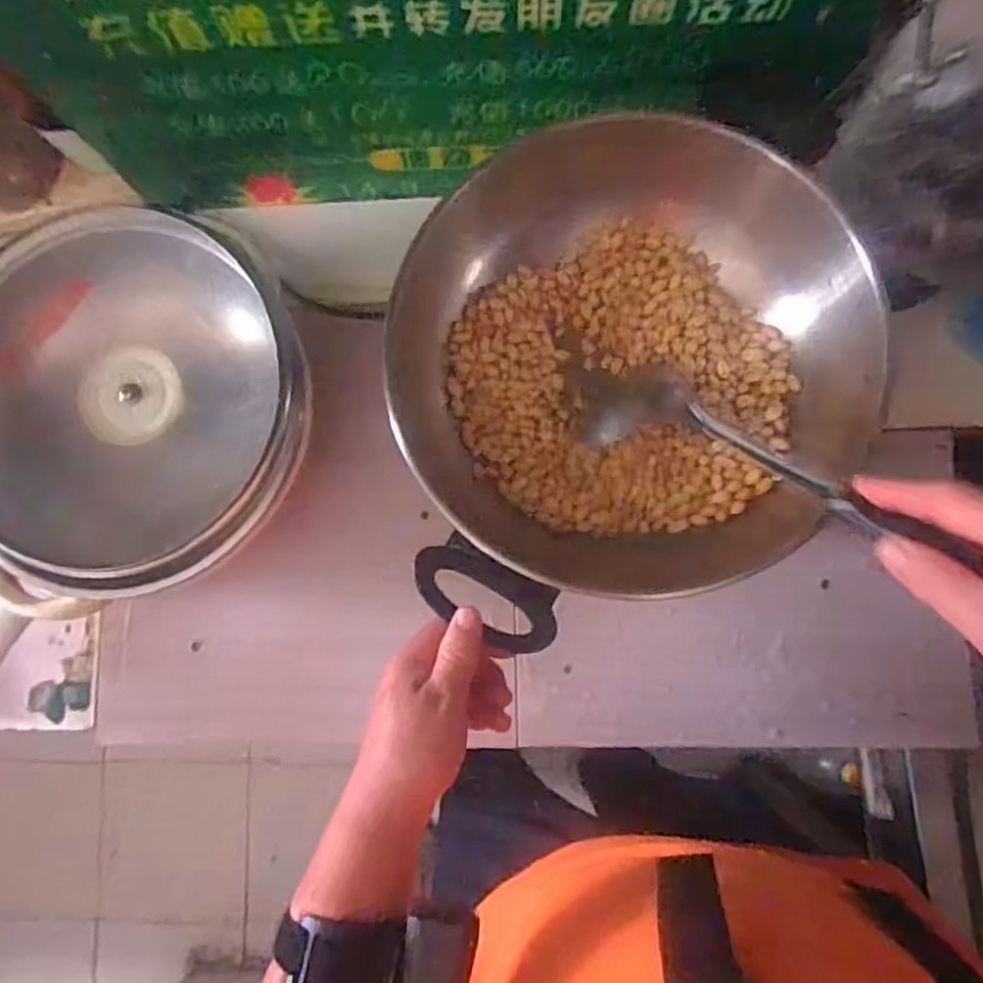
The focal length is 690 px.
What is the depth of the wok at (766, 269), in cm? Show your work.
Opposite edges: (384, 353), (889, 353)
True span ≈ 35.5 cm
Span in pixels = 889 - 384 = 505 px
Distance = focal length × true span / span in pixels = 690 × 35.5 / 505 = 48.5 cm
